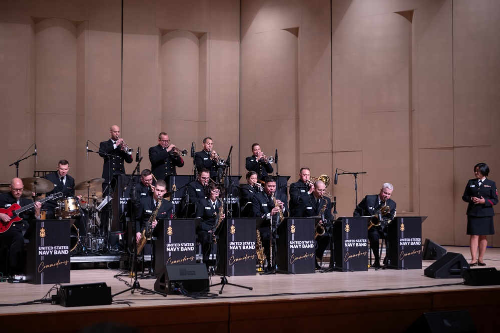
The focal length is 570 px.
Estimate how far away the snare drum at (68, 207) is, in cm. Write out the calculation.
Edge pixels: (56, 207), (79, 207)
Physical size ≈ 32.3 cm
Size in the image = 79 - 56 = 23 px
Distance = focal length * physical size / size in the image = 570 * 32.3 / 23 = 800.5 cm
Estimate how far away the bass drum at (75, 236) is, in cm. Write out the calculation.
Edge pixels: (73, 224), (73, 251)
Physical size ≈ 39.1 cm
Size in the image = 251 - 224 = 27 px
Distance = focal length * physical size / size in the image = 570 * 39.1 / 27 = 825.4 cm
